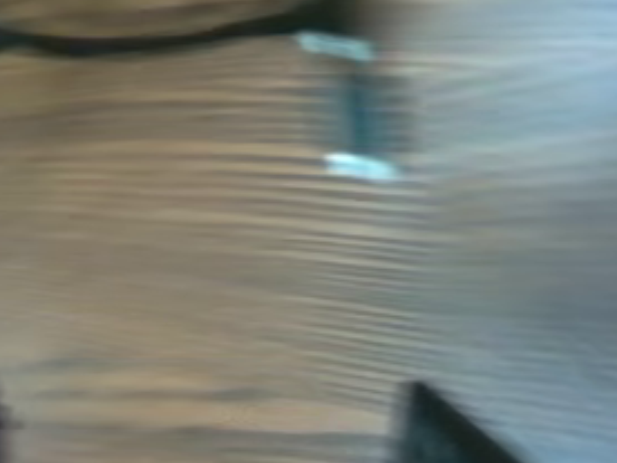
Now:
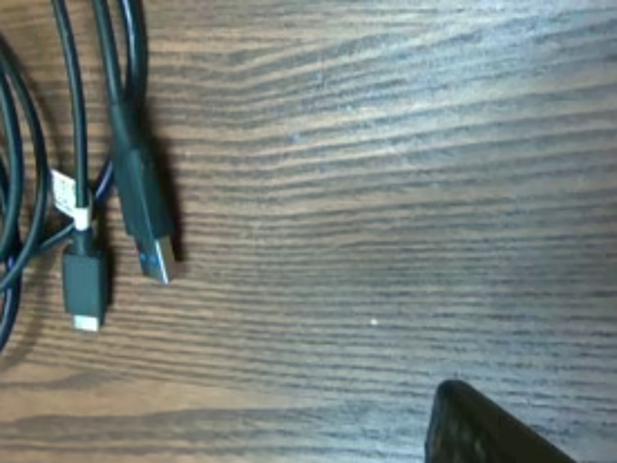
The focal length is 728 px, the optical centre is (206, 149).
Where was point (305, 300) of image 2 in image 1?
[476, 330]
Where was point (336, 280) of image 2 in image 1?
[512, 312]
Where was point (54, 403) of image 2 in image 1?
[208, 413]
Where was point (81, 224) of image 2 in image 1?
moved
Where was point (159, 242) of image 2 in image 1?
moved
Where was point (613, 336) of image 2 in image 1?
out of view
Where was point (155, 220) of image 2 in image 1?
moved
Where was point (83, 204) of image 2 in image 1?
moved
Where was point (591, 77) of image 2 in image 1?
out of view
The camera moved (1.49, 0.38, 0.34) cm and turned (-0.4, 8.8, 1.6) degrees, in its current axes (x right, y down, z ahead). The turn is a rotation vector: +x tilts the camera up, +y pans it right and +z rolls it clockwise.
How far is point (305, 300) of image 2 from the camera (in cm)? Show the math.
Same point in image 1: (476, 330)
Lens distortion: small
Without the rotation = (476, 330) rotated by (0.4, -8.8, -1.6) degrees = (359, 311)
Shift in x = 359 − 305 = 54 px
Pixels from centre = 359 − 206 = 153 px
Depth = (focal length × move right − pixels from centre × move ahead) / shift = (728 × 1.49 − 153 × 0.34) / 54 = (1084.72 − 52.02) / 54 = 1032.7 / 54 = 19.1 cm
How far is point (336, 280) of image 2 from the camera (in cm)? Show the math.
Same point in image 1: (512, 312)
Lens distortion: small
Without the rotation = (512, 312) rotated by (0.4, -8.8, -1.6) degrees = (391, 292)
Shift in x = 391 − 336 = 55 px
Pixels from centre = 391 − 206 = 185 px
Depth = (focal length × move right − pixels from centre × move ahead) / shift = (728 × 1.49 − 185 × 0.34) / 55 = (1084.72 − 62.9) / 55 = 1021.82 / 55 = 18.6 cm
